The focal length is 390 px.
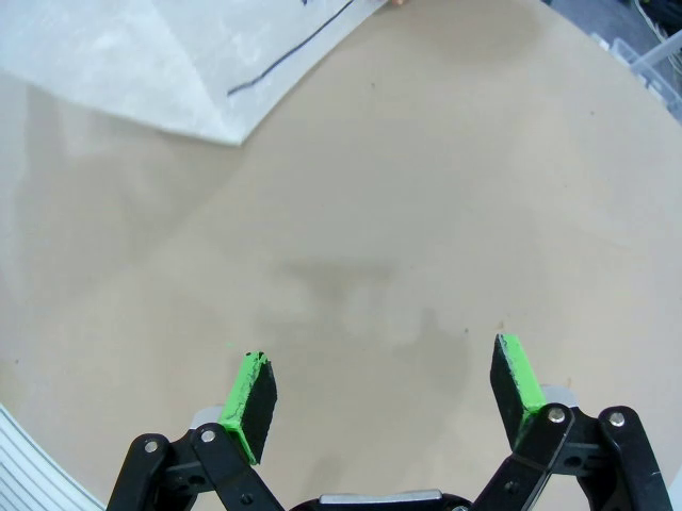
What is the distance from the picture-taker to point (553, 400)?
95 mm

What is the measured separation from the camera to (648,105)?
31.6 cm

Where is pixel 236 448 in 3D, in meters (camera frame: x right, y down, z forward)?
(-0.028, 0.047, 0.088)

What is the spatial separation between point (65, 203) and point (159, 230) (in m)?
0.087

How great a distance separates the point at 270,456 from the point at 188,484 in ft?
0.498

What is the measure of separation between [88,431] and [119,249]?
0.132m

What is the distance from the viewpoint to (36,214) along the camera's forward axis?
0.229 m

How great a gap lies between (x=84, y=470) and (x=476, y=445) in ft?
0.931

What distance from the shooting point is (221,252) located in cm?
24.2

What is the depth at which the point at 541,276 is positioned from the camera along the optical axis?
0.265 metres

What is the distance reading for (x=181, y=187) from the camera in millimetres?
245

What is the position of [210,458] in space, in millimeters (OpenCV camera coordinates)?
(-34, 49, 85)

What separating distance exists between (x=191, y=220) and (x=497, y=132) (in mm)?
238

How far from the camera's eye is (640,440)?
0.232ft

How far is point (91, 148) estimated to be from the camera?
0.791ft

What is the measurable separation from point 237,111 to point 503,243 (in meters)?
0.211

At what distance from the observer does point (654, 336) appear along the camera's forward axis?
0.895ft

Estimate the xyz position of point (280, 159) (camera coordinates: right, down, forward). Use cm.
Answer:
(-4.5, -7.1, 25.6)
